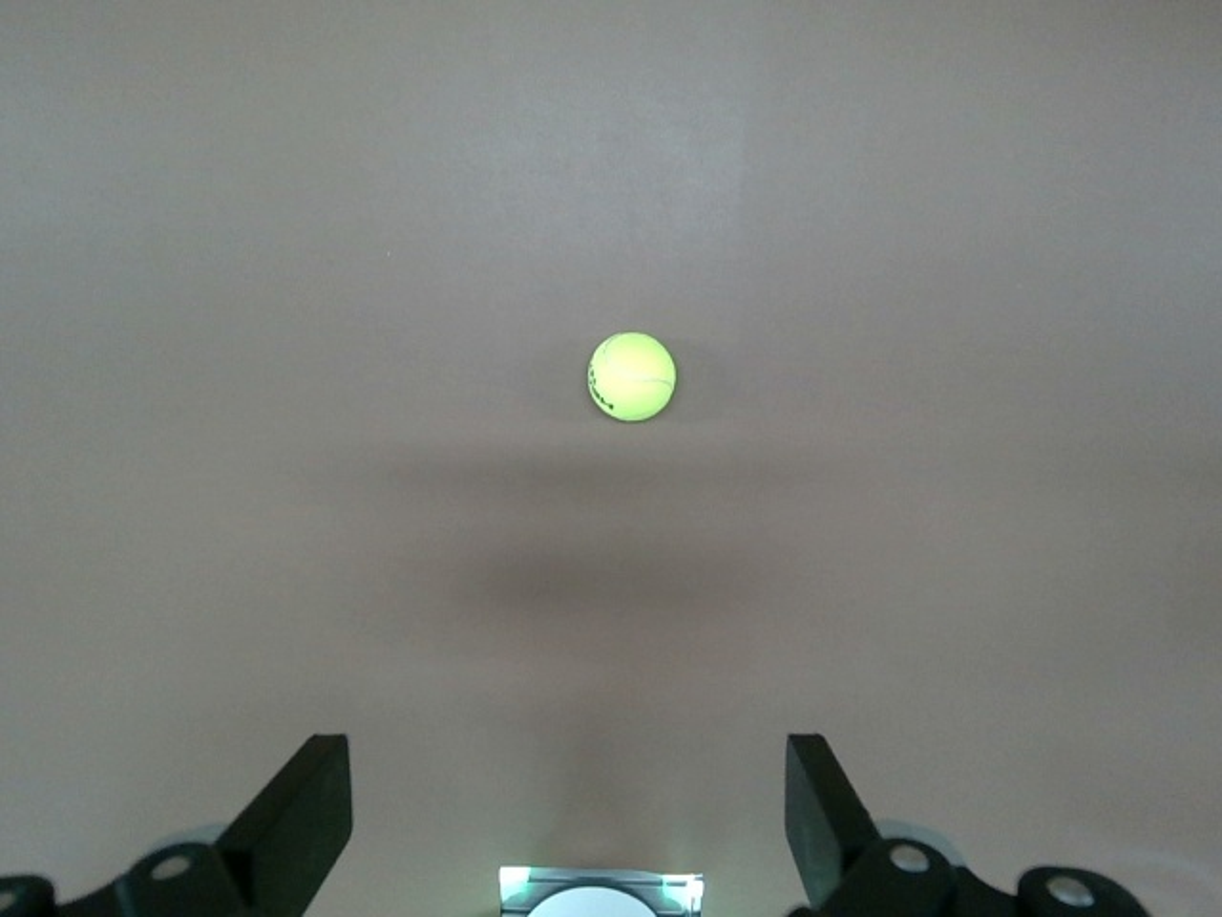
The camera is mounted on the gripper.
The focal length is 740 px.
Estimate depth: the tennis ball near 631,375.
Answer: 529 mm
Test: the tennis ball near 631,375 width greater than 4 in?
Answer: No
